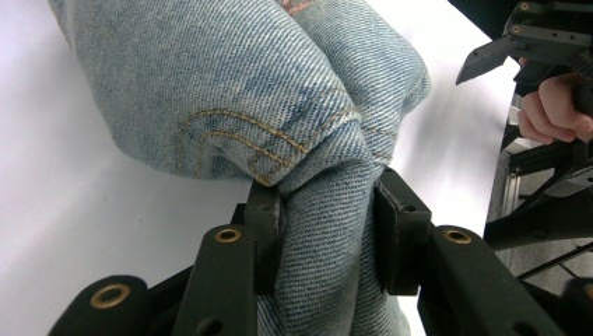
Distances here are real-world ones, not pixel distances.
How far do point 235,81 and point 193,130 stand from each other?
0.070 feet

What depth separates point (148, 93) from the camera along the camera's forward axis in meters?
0.095

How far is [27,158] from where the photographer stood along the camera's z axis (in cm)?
16.7

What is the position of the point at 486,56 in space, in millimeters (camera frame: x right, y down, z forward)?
(133, -78, 212)

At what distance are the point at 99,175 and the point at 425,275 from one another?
0.182 meters

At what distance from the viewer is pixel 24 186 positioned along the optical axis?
0.536 feet

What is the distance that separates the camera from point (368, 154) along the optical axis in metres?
0.082

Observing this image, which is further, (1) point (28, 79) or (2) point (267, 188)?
(1) point (28, 79)

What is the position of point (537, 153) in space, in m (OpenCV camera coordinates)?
(1.155, -0.071, 1.442)

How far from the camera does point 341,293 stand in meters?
0.078

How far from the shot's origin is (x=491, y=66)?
0.221 meters

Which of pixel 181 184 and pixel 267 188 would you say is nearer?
pixel 267 188

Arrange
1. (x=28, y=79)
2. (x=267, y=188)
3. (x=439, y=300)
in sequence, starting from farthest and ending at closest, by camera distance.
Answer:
(x=28, y=79), (x=267, y=188), (x=439, y=300)

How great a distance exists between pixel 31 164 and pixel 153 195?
65mm

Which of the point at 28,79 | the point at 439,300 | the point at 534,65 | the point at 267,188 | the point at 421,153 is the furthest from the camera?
the point at 421,153

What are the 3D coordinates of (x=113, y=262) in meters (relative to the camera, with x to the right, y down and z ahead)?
(-0.103, 0.053, 0.170)

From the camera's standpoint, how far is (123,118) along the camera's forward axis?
0.115 m

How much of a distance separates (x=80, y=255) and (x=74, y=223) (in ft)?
0.059

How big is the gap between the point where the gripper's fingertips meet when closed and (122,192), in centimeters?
13.3

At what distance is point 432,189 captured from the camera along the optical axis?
0.279 metres

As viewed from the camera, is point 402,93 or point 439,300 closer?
point 439,300

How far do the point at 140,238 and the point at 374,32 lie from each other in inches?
6.53

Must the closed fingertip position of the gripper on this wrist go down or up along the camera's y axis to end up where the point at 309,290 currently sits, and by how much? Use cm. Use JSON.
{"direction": "down", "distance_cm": 2.3}

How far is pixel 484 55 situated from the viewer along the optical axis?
0.211 m

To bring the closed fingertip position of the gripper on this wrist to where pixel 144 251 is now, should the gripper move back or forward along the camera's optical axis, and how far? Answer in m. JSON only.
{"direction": "forward", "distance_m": 0.063}

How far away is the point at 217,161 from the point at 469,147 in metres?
0.297

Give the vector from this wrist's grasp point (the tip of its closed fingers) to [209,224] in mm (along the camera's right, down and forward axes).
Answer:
(-66, 29, 82)
